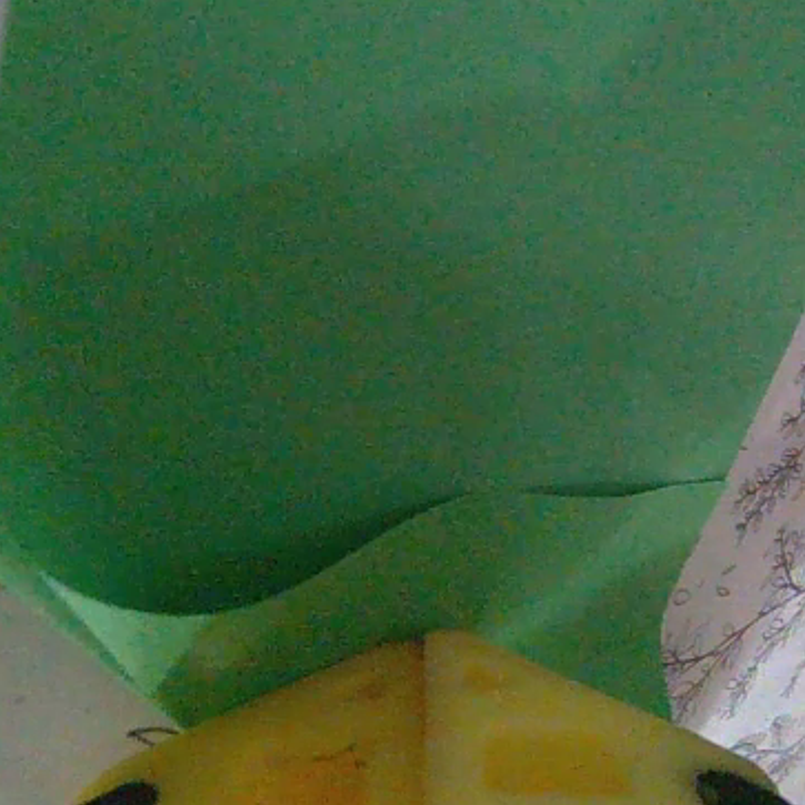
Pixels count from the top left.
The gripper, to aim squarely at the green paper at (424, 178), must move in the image up.
